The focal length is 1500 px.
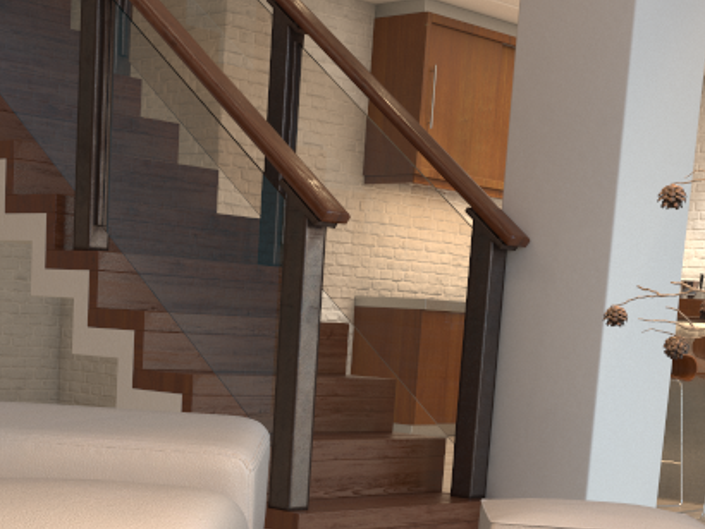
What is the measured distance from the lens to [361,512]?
4.65 meters

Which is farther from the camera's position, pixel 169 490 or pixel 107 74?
pixel 107 74

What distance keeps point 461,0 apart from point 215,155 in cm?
578

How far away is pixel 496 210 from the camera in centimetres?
523

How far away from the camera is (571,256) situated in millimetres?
5075

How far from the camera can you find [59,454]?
278 cm

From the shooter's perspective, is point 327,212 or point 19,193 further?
point 19,193

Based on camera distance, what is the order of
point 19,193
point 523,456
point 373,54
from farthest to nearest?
point 373,54, point 19,193, point 523,456

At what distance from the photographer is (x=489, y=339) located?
519cm

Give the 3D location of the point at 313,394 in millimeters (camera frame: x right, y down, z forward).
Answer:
(-115, 385, 4552)

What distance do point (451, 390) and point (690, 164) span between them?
1081mm

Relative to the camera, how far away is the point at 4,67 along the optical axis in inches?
221

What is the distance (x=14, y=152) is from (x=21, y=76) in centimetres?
27

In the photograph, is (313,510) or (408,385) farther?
(408,385)

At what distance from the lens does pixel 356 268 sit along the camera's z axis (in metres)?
5.62

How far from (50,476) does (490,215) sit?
8.75 feet

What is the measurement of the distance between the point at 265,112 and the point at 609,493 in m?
2.02

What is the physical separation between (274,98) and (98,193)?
974 millimetres

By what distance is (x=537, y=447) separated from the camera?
5.09 meters

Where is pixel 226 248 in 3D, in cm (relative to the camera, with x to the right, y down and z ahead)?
(-39, -5, 479)

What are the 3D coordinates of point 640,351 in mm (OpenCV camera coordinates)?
(960, 294, 5141)

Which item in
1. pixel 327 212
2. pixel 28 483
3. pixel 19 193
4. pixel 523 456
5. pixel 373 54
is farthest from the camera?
pixel 373 54

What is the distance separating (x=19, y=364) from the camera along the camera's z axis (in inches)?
405
